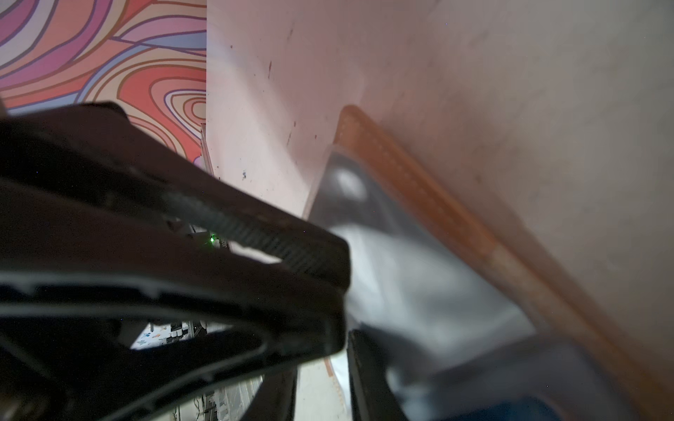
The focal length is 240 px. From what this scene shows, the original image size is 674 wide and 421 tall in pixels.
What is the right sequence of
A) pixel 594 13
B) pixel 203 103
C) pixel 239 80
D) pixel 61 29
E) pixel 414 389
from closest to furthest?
pixel 594 13, pixel 414 389, pixel 239 80, pixel 61 29, pixel 203 103

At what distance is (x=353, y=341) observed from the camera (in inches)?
3.34

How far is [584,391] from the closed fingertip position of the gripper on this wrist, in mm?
73

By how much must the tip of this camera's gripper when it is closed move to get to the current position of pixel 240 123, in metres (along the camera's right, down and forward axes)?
(-0.085, -0.135, 0.150)

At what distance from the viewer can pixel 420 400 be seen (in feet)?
0.221

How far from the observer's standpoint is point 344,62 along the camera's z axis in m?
0.095

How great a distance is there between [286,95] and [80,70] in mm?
513

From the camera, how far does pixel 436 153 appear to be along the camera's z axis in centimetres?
6.5

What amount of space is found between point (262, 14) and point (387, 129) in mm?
156

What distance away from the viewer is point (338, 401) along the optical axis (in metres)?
0.117

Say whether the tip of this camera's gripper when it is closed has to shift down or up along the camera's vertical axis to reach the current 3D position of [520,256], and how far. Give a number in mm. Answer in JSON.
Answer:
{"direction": "up", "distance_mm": 41}

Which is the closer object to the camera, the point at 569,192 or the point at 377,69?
the point at 569,192

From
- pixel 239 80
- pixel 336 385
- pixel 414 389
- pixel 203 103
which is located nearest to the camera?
pixel 414 389

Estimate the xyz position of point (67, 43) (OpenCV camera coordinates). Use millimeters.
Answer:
(-423, -258, 387)

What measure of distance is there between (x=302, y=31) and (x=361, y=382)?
0.147 m

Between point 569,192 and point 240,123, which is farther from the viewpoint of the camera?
point 240,123

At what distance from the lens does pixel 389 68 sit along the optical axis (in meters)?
0.076

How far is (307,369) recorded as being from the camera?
0.145 meters

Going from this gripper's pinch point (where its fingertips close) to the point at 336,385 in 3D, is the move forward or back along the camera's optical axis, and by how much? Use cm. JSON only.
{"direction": "forward", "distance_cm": 2.3}

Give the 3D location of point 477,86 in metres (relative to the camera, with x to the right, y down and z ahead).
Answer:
(0.036, -0.027, 0.055)

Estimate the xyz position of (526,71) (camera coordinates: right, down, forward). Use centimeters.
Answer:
(4.1, -2.6, 4.7)

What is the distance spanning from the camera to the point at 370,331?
85 millimetres

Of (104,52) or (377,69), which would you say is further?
(104,52)

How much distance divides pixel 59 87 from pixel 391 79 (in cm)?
62.2

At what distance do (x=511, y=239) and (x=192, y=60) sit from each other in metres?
0.584

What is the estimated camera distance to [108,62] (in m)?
0.423

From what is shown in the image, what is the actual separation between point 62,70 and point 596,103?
65.2 centimetres
